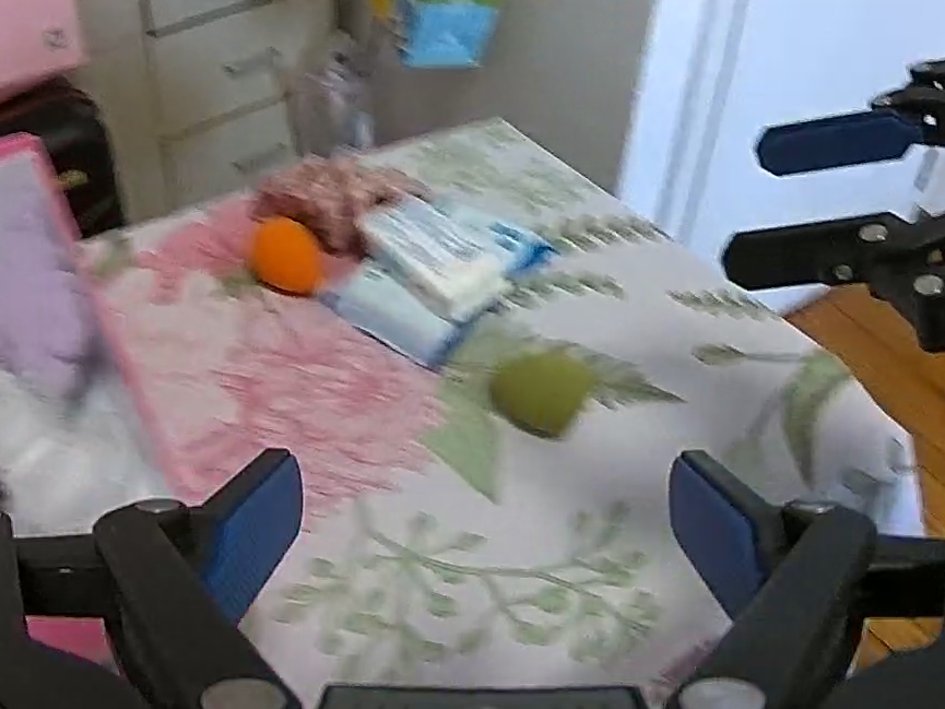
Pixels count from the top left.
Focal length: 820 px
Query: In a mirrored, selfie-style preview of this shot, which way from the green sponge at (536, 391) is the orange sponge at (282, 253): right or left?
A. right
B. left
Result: A.
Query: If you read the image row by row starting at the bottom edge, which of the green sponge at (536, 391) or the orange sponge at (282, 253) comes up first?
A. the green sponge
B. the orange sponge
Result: A.
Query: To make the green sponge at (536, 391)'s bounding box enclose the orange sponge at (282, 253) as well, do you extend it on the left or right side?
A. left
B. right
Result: A.
